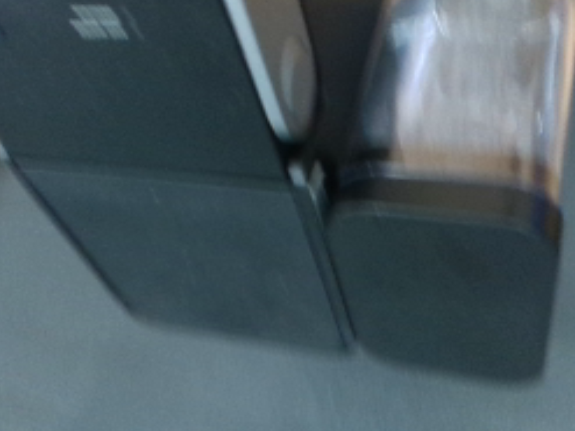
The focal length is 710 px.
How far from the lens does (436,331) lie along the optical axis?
0.281 m

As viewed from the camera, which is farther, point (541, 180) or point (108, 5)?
point (541, 180)

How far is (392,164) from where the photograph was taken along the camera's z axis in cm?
24.0

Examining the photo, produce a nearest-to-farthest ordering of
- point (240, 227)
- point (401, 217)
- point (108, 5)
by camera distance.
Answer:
point (108, 5) < point (401, 217) < point (240, 227)

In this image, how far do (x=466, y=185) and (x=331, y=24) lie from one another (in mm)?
69

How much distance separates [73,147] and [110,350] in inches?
10.23

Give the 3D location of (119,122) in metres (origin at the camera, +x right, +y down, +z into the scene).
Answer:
(-0.053, -0.029, 0.225)

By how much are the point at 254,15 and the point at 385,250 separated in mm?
101

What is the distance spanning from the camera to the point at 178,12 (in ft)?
0.582

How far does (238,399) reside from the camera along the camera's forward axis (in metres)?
0.428

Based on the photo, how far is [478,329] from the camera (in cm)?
27.1

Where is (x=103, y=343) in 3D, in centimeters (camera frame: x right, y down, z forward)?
(-12.2, 8.5, 48.0)

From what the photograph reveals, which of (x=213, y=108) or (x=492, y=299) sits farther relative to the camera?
(x=492, y=299)

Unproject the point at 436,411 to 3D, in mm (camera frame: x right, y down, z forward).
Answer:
(83, 109, 399)

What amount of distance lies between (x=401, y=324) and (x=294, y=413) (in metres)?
0.150

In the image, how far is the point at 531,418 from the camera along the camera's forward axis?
38.7cm

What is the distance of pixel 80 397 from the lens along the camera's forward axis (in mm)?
460

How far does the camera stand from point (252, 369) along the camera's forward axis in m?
0.438

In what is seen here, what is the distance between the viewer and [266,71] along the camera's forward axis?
19.0 cm

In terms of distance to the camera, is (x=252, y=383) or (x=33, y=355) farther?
(x=33, y=355)

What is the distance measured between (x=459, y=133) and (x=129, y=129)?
0.111 metres

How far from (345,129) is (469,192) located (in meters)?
0.054

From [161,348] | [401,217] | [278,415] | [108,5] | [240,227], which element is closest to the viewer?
[108,5]
